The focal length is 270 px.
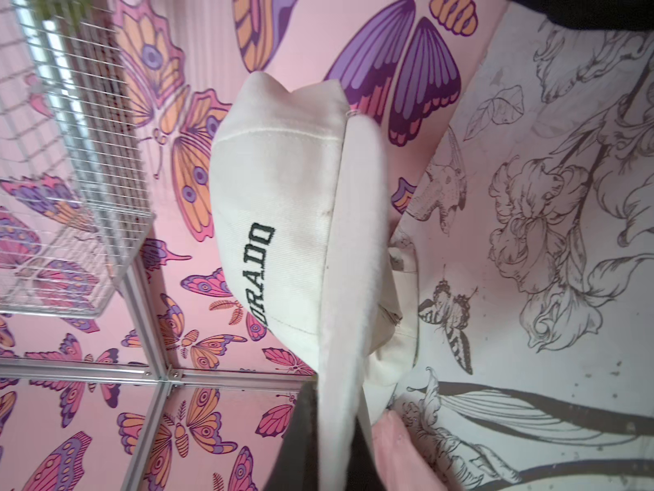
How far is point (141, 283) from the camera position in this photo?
46.0 cm

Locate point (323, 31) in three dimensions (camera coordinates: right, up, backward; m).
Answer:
(-0.004, 0.201, -0.275)

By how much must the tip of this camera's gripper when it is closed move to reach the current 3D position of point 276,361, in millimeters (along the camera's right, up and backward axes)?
(-130, -231, -620)

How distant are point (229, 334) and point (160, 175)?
1.244 feet

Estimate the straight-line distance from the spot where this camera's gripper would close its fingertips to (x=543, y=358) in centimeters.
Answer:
16.3

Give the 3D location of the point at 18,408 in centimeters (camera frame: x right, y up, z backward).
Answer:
(-68.3, -33.6, -60.0)

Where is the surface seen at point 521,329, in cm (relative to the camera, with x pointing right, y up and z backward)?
(13.5, -5.4, -19.5)

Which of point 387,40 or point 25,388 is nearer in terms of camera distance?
point 387,40

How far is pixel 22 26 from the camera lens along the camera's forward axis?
0.225m

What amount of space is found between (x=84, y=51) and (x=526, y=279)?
42.2cm

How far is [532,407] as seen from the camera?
0.597 feet

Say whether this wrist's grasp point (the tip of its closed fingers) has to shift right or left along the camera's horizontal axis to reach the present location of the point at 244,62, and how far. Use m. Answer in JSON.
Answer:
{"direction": "left", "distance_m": 0.088}

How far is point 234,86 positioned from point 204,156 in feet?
0.312

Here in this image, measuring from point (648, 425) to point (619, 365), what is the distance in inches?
0.94

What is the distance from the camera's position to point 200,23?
266 millimetres

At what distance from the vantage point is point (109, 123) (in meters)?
0.302

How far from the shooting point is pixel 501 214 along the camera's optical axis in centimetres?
22.4

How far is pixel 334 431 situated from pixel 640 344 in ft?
0.534

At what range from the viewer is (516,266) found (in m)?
0.206

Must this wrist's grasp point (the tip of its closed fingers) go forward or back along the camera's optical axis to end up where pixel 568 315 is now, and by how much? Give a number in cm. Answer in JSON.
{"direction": "forward", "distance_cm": 7.2}

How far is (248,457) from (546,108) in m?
0.792

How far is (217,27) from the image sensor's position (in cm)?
26.9

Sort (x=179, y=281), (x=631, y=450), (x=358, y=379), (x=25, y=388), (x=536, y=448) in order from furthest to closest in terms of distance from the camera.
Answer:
1. (x=25, y=388)
2. (x=179, y=281)
3. (x=536, y=448)
4. (x=631, y=450)
5. (x=358, y=379)

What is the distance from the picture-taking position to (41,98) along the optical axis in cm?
30.1

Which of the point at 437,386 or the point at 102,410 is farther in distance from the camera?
the point at 102,410

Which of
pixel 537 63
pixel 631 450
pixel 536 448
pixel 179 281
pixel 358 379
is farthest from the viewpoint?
pixel 179 281

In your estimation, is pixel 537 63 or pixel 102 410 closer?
pixel 537 63
